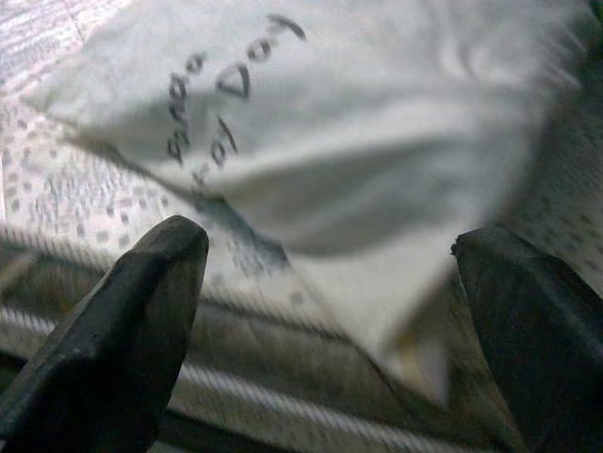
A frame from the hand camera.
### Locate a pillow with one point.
[359, 142]

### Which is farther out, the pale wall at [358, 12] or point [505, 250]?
can't see any pale wall

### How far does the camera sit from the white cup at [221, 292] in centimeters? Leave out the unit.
not in frame

